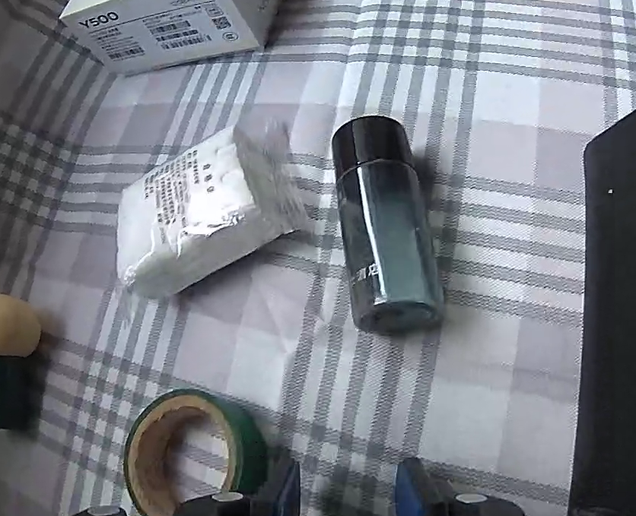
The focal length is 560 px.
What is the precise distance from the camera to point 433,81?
0.212 metres

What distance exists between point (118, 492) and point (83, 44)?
0.757 feet

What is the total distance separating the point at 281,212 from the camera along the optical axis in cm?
19.9

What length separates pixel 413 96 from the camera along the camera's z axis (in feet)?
0.696

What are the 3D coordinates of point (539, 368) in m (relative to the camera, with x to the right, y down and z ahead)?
(0.065, 0.031, 0.157)

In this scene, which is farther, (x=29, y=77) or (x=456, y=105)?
(x=29, y=77)

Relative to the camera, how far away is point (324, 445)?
6.71 inches

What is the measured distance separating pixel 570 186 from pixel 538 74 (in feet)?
0.170

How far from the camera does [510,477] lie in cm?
14.7

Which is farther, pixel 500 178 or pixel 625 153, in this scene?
pixel 500 178

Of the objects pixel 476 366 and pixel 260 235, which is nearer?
pixel 476 366

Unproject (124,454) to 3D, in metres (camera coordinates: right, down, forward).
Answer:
(-0.066, 0.064, 0.176)

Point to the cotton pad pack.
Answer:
(207, 218)

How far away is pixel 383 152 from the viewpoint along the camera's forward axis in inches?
7.02

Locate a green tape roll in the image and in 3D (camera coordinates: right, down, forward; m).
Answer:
(192, 454), at (-0.044, 0.066, 0.185)

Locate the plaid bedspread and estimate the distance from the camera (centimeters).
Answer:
(496, 74), 20.5 centimeters

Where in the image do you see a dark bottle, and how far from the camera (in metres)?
(389,233), 0.165 metres

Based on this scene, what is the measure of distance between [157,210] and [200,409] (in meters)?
0.073

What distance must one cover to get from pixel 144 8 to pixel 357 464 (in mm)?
210

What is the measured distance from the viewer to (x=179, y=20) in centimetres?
23.9

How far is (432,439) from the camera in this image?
160 mm
